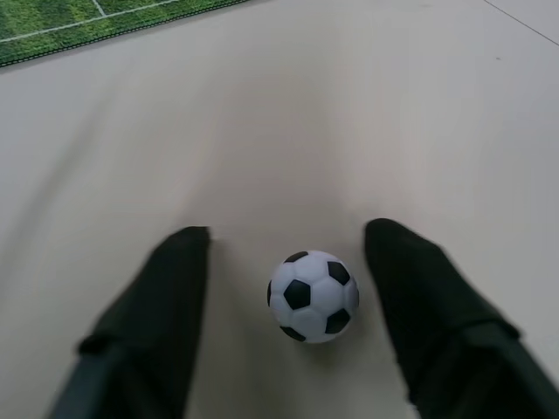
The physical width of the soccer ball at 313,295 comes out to 0.9 inches.
